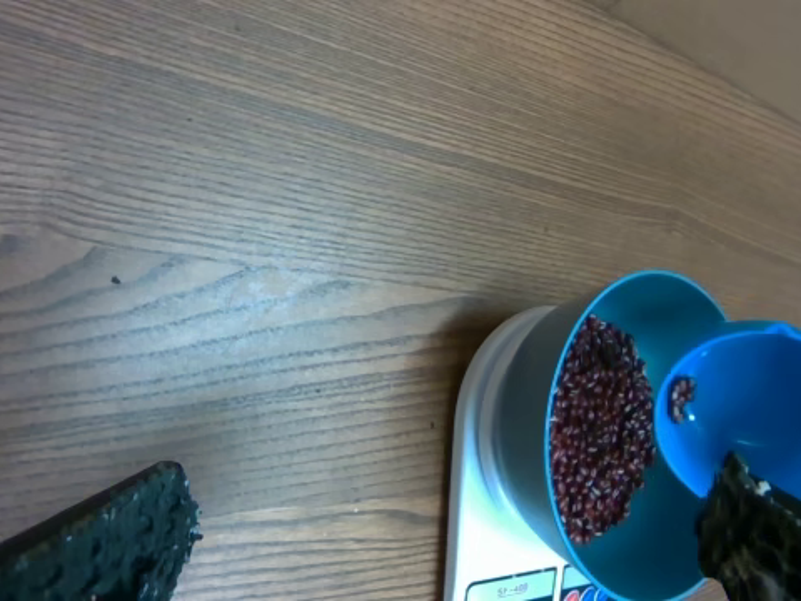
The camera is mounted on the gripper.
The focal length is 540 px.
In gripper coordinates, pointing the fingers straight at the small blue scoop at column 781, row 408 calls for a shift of 15 centimetres right and 8 centimetres down.
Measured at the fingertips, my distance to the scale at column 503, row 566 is 25 centimetres.
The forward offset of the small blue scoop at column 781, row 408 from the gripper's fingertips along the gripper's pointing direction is 13 centimetres.
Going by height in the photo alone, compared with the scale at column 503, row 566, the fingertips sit higher.
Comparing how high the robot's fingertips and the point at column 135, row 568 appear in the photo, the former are higher.
